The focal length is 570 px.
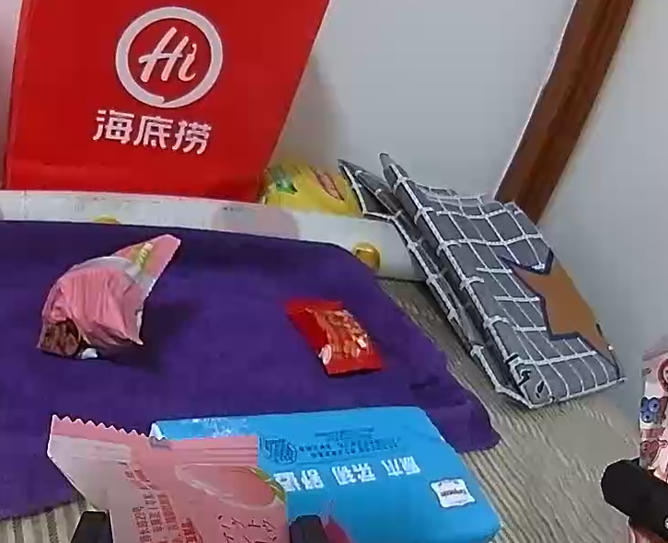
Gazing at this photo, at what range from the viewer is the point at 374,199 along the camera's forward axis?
25.21 inches

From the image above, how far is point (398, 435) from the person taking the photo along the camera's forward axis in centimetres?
27.2

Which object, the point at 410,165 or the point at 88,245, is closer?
the point at 88,245

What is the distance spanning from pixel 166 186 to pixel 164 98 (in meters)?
0.079

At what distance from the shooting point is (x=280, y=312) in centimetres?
43.2

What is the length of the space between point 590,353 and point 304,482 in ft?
1.610

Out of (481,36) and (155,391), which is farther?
(481,36)

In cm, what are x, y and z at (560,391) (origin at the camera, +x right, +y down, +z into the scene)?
(21.6, 10.0, 49.2)

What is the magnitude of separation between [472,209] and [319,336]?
380mm

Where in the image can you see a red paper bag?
(163, 54)

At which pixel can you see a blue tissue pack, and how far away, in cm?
(374,487), 23.4 cm

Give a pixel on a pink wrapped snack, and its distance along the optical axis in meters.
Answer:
(103, 303), 0.269 meters

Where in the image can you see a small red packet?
(335, 337)

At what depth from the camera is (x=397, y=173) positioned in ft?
1.914

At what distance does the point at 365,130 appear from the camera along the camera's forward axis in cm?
68.9

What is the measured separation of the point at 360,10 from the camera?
23.47 inches

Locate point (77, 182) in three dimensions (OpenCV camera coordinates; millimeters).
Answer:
(-206, -80, 431)

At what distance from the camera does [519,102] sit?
781 mm

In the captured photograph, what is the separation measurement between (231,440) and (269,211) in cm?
37.9

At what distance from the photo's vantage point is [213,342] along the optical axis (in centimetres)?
37.1

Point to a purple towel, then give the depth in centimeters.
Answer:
(218, 330), 38.5 centimeters

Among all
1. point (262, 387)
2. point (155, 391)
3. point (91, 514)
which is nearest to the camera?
point (91, 514)
